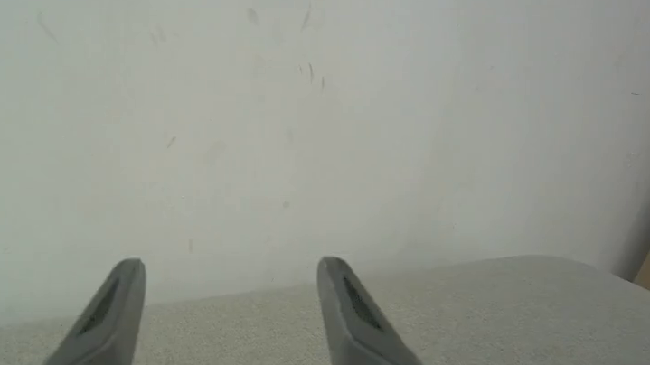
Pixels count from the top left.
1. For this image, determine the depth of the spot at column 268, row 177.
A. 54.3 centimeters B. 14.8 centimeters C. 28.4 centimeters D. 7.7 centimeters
A
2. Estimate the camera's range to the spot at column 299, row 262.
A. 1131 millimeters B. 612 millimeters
B
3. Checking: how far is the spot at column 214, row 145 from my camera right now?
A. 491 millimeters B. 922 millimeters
A
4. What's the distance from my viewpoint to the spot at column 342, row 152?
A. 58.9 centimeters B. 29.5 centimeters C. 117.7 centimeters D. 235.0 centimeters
A
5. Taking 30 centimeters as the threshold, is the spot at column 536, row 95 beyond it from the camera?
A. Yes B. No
A
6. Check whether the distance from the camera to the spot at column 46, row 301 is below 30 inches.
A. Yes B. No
A
